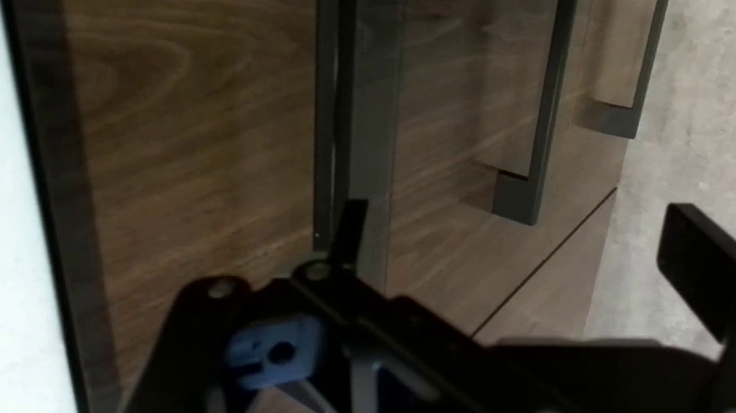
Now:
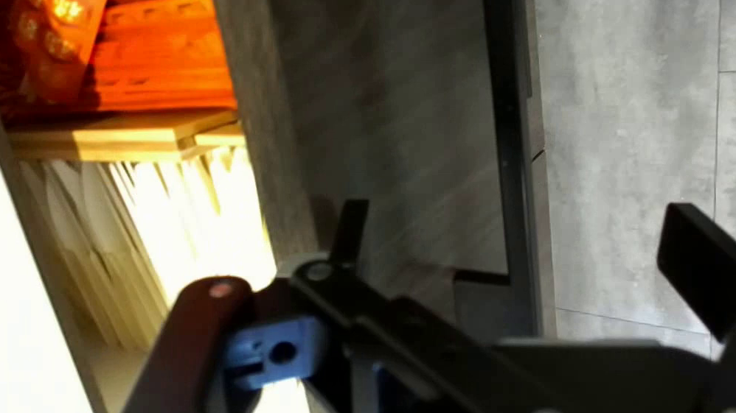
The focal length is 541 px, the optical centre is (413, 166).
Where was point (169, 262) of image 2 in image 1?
hidden
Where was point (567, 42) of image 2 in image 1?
[671, 73]
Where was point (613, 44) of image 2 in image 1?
[725, 89]
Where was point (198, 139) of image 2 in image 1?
hidden
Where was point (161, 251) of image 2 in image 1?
hidden
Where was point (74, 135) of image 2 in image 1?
hidden
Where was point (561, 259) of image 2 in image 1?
[593, 296]
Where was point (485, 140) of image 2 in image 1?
out of view
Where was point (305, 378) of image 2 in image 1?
on the gripper
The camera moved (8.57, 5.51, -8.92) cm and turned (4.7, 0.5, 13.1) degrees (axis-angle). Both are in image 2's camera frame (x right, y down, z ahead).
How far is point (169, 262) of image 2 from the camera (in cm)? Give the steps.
Same point in image 1: hidden, so can't triangulate
Depth by eye ≈ 32.4 cm
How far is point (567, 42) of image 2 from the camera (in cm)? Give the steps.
Same point in image 1: (671, 73)
Lens distortion: small
With the camera's turn undone = (671, 73) rotated by (-4.7, -0.5, -13.1) degrees = (639, 64)
Disparity in x = 639 − 567 = 72 px
Pixels from centre = 639 − 413 = 226 px
Depth = (focal length × move right − pixels from centre × move ahead) / disparity = (541 × 8.57 − 226 × (-8.92)) / 72 = (4636.37 − (-2015.92)) / 72 = 6652.29 / 72 = 92.4 cm
